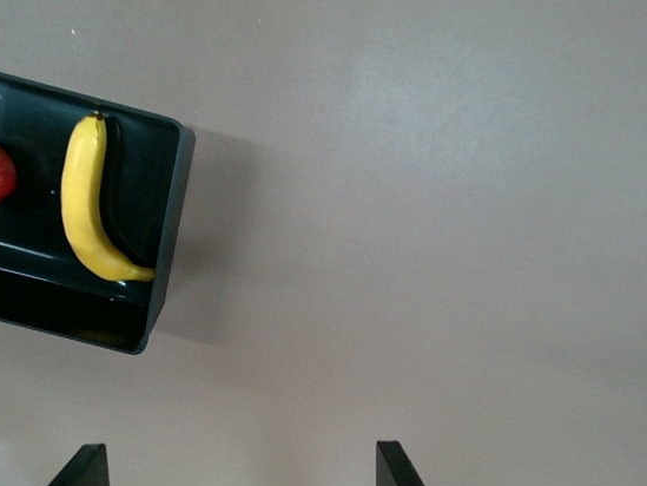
(1) If a wipe transition reveals the image starting from the right edge, is the gripper revealed before or after the banana?
Solution: Before
(2) For someone facing the lens head-on, which arm, left or right, could reach the banana without crossing their body?
Solution: Right
